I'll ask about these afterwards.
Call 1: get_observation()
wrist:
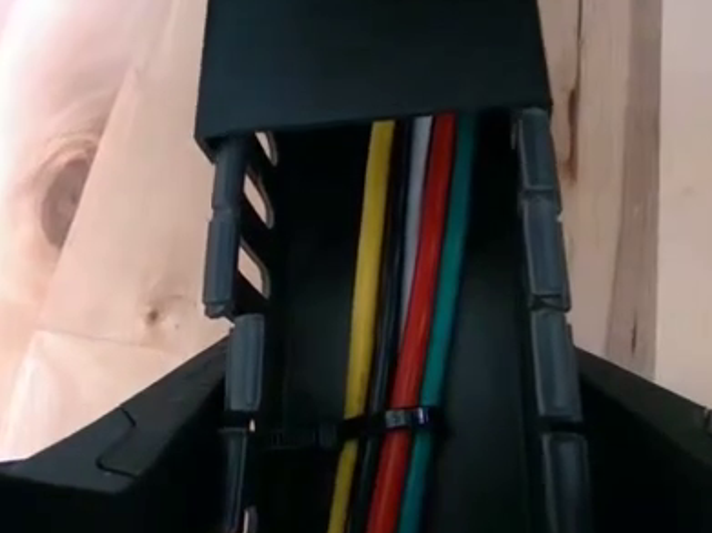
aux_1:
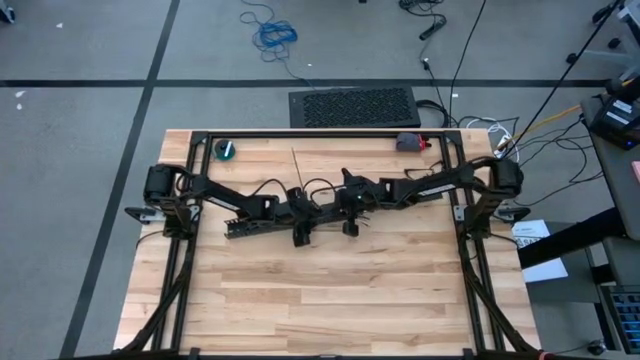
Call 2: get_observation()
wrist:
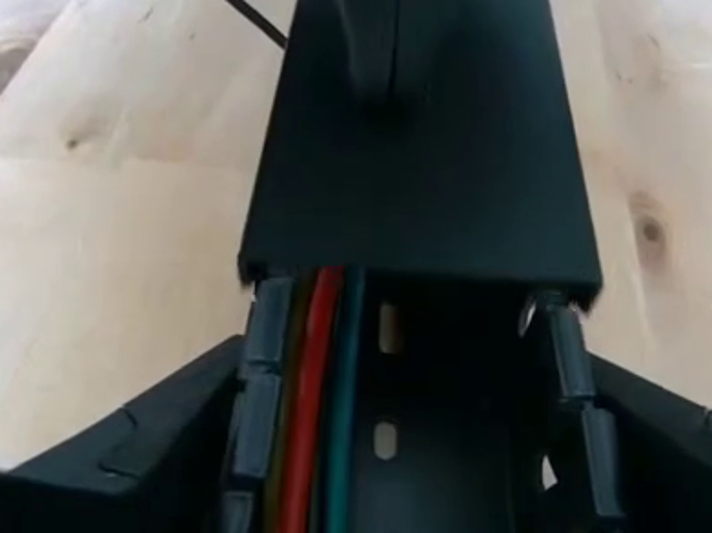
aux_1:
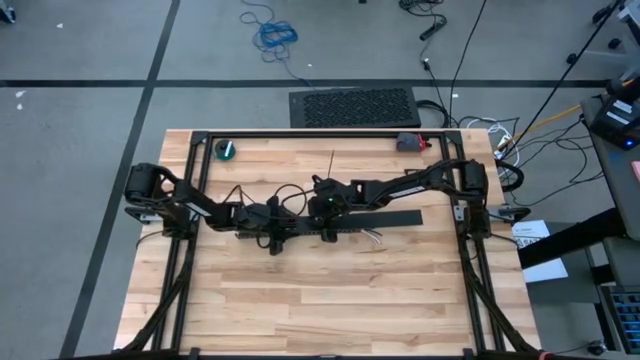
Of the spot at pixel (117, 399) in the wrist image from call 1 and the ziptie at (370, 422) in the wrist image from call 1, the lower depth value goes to the ziptie at (370, 422) in the wrist image from call 1.
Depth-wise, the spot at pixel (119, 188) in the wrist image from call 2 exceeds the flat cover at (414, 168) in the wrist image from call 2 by 41mm.
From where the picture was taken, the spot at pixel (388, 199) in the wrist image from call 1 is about 112mm away.
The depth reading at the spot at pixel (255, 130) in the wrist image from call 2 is 159mm.
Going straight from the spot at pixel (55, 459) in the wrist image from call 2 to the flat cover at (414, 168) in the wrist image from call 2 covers 73mm.
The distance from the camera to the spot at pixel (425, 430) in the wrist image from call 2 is 97mm.
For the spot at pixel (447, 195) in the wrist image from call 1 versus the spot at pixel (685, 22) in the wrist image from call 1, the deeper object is the spot at pixel (685, 22) in the wrist image from call 1.
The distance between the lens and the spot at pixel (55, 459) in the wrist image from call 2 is 61mm.
